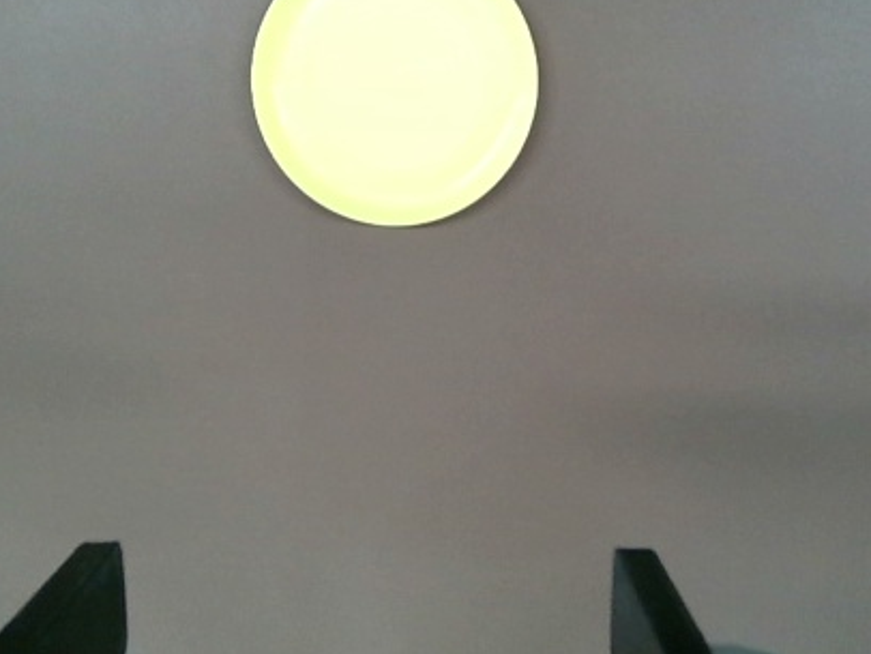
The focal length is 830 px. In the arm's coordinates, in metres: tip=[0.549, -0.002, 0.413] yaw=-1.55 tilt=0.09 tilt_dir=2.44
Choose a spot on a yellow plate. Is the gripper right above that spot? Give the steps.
Yellow plate: at (395, 54)
Where the gripper would land: (445, 245)
Offset right in the picture ≈ -0.030 m
Offset up in the picture ≈ 0.128 m
Picture right, in the arm's axes = (cos(yaw), sin(yaw)) = (cos(-1.55), sin(-1.55)) = (0.021, -1.000)
Picture up, in the arm's axes = (-sin(yaw), cos(yaw)) = (1.000, 0.021)
Move = offset right × picture right + offset up × picture up = -0.030 × (0.021, -1.000) + 0.128 × (1.000, 0.021) = (0.127, 0.033) m
Goal = tip + move = (0.549, -0.002) + (0.127, 0.033) = (0.676, 0.031) m
Length of the move = √(0.127² + 0.033²) = 0.131 m
Lined up (within 0.02 m)? 0.131 ≥ 0.02, so no
